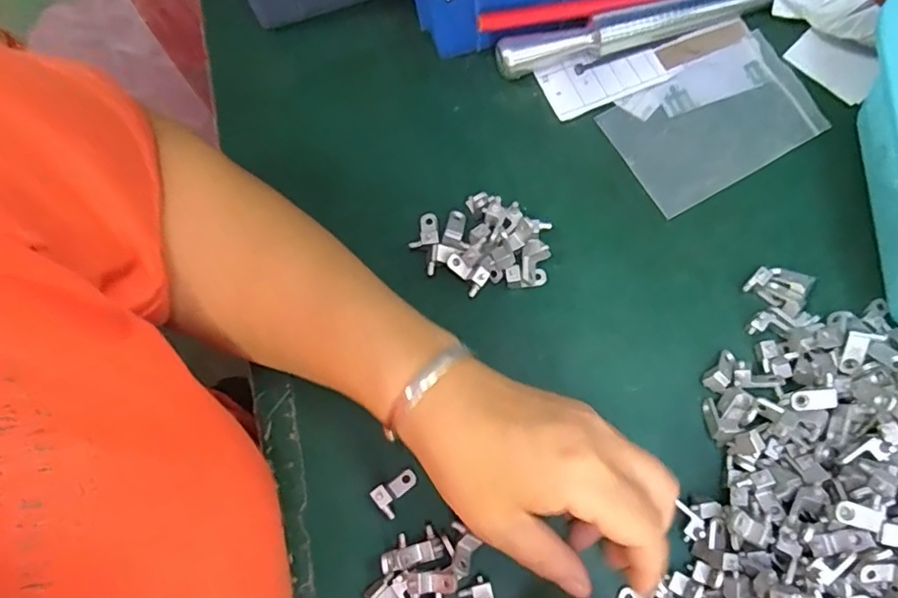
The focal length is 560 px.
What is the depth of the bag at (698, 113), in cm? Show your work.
Endpoints: (629, 168), (796, 75)
True span ~ 11.6 cm
Span in pixels = sqrt((796 - 629)**2 + (168 - 75)**2) = 191 px
Depth = focal length * true span / span in pixels = 560 * 11.6 / 191 = 34.0 cm
